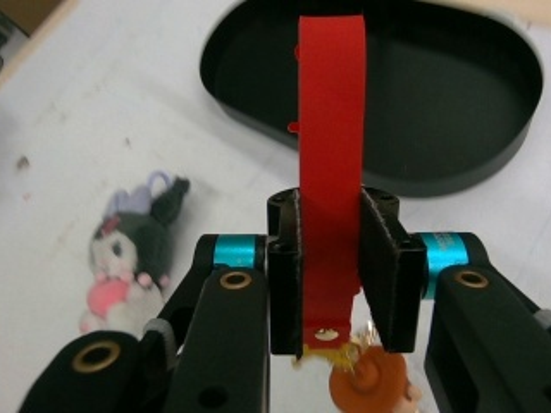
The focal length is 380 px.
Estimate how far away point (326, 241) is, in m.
0.092
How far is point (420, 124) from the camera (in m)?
0.287
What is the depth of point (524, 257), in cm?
22.8
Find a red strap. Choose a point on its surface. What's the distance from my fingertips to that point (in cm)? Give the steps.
Where the fingertips would meet: pixel (320, 227), depth ~ 11.2 cm
Red strap: pixel (333, 59), depth ~ 7.9 cm
Ahead = object depth - fingertip depth = 7.9 - 11.2 = -3.3 cm
Right of the fingertips ~ 0.0 cm
Down from the fingertips ~ -3.7 cm
Straight-line distance = sqrt(ahead**2 + right**2 + down**2) = sqrt((-3.3)**2 + 0.0**2 + (-3.7)**2) = 5.0 cm
